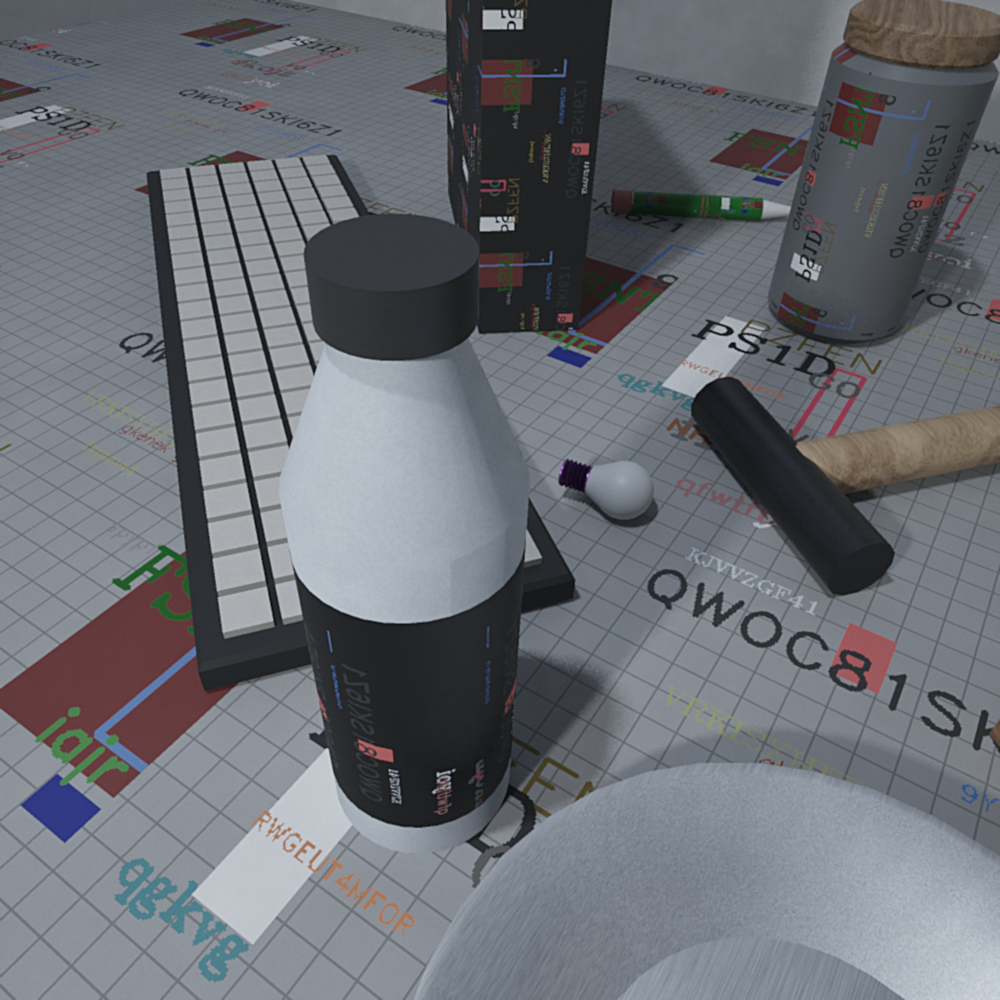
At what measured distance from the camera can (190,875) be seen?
0.755 ft

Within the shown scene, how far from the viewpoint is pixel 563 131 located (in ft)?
1.255

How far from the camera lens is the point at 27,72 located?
0.770 meters

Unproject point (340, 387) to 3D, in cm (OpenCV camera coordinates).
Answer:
(-2.9, -2.0, 15.0)

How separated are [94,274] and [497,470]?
1.366 feet

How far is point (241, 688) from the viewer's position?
27.6 cm

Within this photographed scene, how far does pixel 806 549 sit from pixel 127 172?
53.9cm

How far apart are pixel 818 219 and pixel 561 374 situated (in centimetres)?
14.8

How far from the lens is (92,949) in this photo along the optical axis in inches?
8.48

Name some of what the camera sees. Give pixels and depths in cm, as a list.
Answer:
- jar [882, 164]: 38.5 cm
- hammer [841, 463]: 33.8 cm

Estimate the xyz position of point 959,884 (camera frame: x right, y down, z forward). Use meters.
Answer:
(0.118, 0.099, 0.216)

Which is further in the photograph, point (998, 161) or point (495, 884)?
point (998, 161)

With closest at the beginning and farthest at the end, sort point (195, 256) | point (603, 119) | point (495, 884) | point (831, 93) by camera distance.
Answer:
point (495, 884), point (831, 93), point (195, 256), point (603, 119)

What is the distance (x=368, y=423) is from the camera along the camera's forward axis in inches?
5.90

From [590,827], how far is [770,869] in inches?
1.98

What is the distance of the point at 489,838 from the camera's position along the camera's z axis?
0.789ft

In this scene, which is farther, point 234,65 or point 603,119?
point 234,65

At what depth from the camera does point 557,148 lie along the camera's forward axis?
387 millimetres
